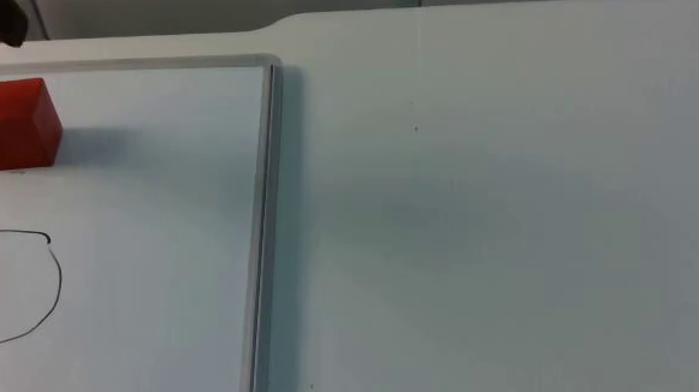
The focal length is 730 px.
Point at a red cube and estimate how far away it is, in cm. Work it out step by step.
Location: (13, 124)
Endpoints: (10, 81), (18, 168)
Apparent size = sqrt((18 - 10)**2 + (168 - 81)**2) = 87 px
Real size ~ 6.6 cm
Depth = focal length * real size / apparent size = 730 * 6.6 / 87 = 55.4 cm
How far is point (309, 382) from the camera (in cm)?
44.4
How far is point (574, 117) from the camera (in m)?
0.593
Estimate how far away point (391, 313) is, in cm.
47.5
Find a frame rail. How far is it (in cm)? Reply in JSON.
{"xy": [262, 247], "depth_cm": 51.3}
